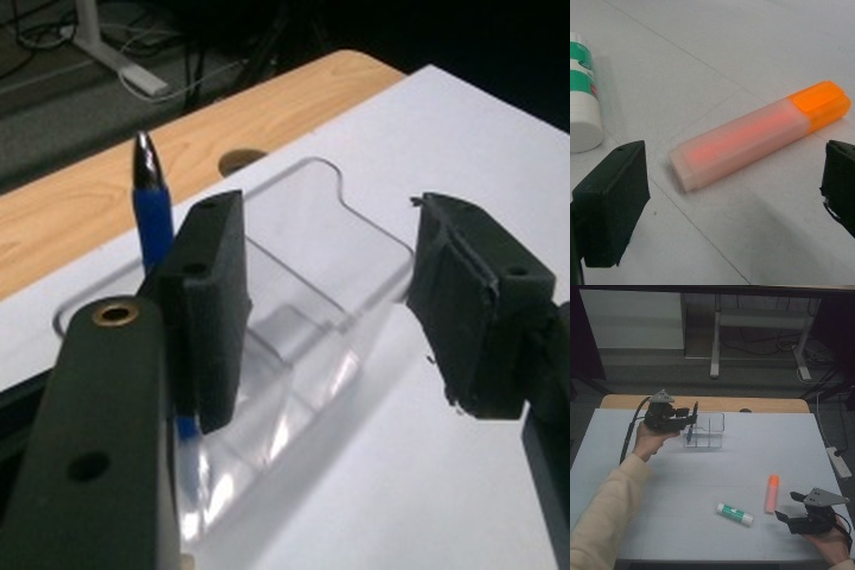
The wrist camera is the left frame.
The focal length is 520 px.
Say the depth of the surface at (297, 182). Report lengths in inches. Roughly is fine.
9 in

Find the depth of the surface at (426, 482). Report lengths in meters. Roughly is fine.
0.24 m

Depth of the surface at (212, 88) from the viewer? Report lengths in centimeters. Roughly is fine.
167 cm

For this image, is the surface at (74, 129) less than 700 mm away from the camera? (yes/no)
No

